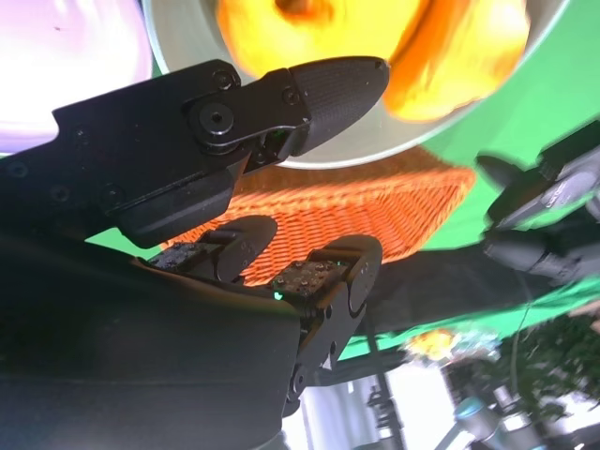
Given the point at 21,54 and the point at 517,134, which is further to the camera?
the point at 517,134

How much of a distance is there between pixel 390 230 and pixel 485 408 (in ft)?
4.235

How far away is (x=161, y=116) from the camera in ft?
0.244

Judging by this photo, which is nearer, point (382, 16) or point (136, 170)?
point (136, 170)

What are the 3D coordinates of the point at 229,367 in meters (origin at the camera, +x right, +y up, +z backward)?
(-0.013, -0.025, -0.064)

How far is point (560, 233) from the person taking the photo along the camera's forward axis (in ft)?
0.725

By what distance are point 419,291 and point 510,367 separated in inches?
16.95

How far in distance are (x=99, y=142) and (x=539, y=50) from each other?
0.388 meters

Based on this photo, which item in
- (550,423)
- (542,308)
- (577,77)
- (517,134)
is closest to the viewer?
(577,77)

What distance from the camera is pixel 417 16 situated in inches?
7.11

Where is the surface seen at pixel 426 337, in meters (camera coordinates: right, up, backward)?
(0.327, -0.304, -0.977)

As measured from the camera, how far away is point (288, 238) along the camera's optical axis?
1.473 feet

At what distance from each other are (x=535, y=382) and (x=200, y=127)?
4552mm

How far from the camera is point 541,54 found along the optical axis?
0.333 meters

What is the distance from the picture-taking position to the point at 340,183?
0.290 m

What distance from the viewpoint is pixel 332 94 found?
89 mm

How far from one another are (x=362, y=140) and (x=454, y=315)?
81.0cm

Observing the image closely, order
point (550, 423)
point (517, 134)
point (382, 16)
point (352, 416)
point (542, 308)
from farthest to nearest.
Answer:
1. point (550, 423)
2. point (352, 416)
3. point (542, 308)
4. point (517, 134)
5. point (382, 16)

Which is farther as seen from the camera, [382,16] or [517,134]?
[517,134]

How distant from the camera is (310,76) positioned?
0.088 metres

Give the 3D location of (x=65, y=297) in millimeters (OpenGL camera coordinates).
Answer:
(-33, -10, -50)

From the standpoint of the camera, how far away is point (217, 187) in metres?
0.078

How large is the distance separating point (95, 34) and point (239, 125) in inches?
8.34
